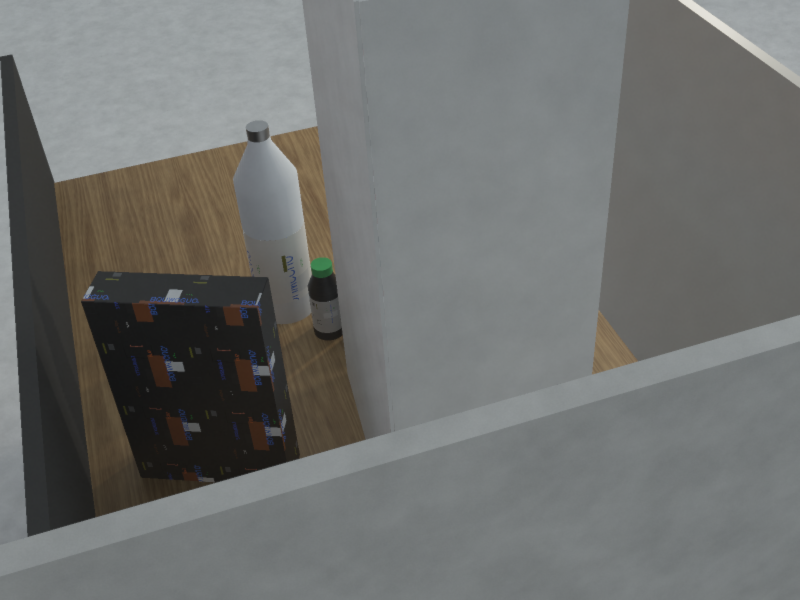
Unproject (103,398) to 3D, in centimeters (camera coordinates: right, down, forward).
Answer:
(-41.1, 13.7, 138.1)

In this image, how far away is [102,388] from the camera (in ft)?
4.581

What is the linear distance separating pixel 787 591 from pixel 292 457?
2.064ft

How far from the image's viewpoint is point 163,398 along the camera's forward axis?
1163 millimetres

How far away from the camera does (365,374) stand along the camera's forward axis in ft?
3.698

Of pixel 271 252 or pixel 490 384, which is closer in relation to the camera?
pixel 490 384

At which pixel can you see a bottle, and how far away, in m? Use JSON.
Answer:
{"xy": [274, 223], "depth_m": 1.363}

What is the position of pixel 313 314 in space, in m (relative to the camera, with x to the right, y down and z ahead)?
(-0.124, 0.021, 1.427)

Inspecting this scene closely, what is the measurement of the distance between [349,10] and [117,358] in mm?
570

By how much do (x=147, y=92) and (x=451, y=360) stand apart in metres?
2.942

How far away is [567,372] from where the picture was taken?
0.976m

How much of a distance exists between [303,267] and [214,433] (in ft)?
1.086

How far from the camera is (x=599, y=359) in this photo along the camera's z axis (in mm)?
1388

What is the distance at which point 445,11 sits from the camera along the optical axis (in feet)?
2.324

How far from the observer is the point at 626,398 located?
22.63 inches

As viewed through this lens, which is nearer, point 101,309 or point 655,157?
point 101,309

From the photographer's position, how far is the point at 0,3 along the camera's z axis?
4.279 meters
